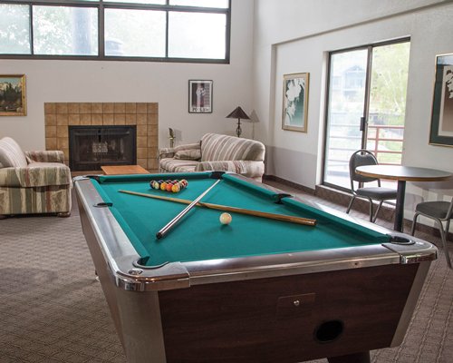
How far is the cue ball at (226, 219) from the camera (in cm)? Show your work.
Endpoints: (219, 218), (232, 219)
Real size ~ 6.2 cm
Size in the image = sqrt((232 - 219)**2 + (219 - 218)**2) = 13 px
Focal length ~ 520 px
Distance from the camera = focal length * real size / size in the image = 520 * 6.2 / 13 = 248.0 cm
